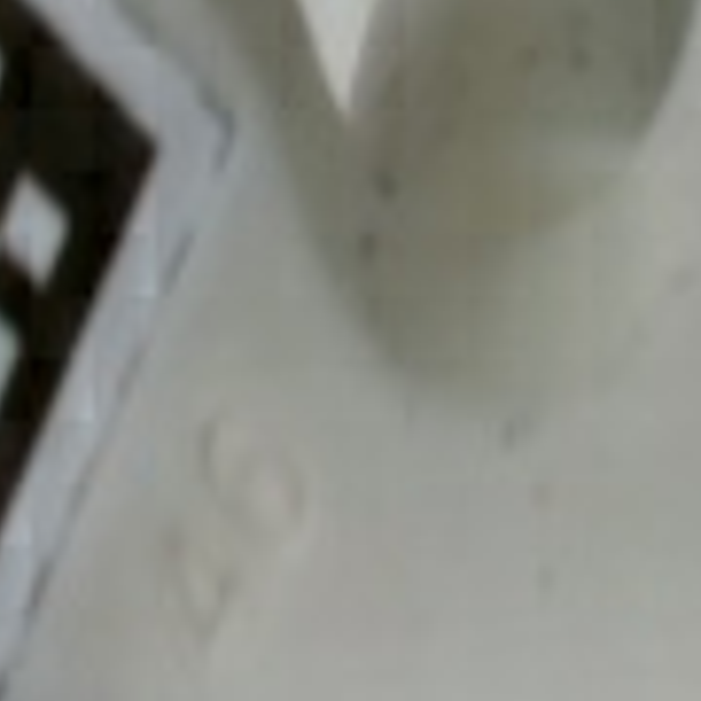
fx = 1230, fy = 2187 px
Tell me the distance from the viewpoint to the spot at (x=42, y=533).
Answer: roughly 2.8 inches
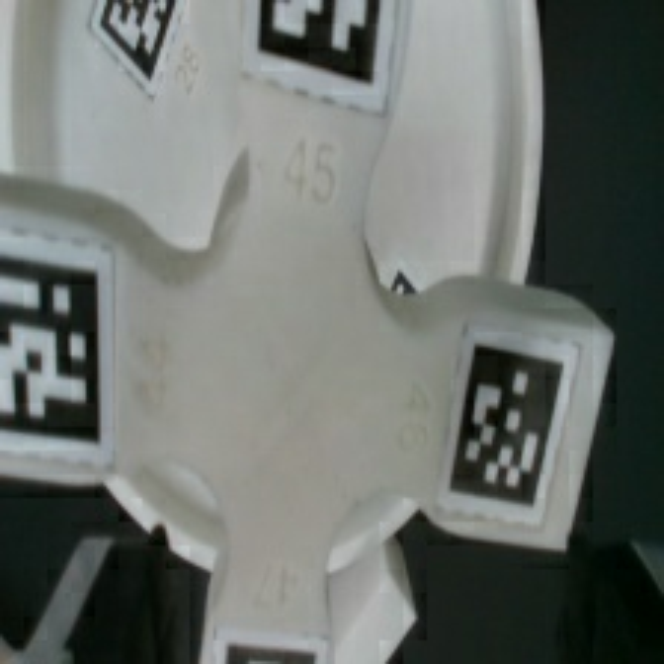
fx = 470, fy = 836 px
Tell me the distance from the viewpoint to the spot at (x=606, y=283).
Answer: roughly 8.8 inches
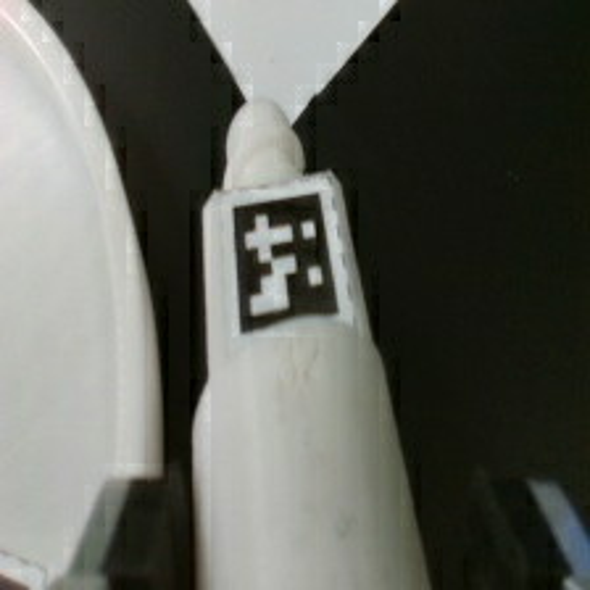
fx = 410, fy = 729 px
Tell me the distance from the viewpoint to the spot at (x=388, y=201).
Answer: roughly 5.4 inches
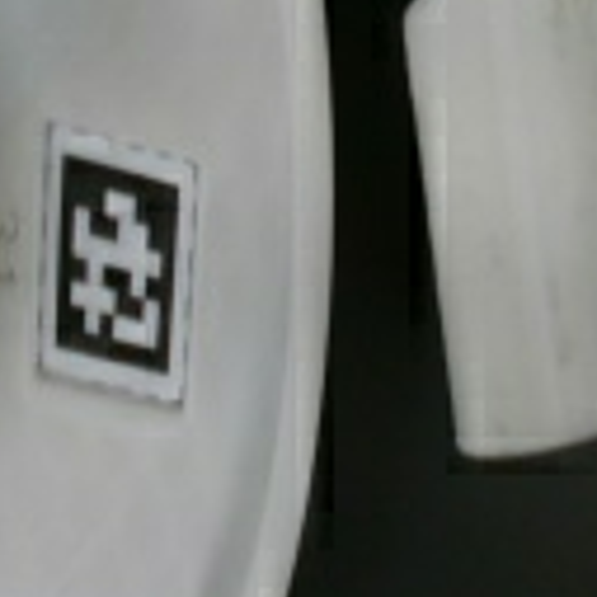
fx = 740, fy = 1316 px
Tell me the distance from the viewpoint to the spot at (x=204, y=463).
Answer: roughly 5.4 inches
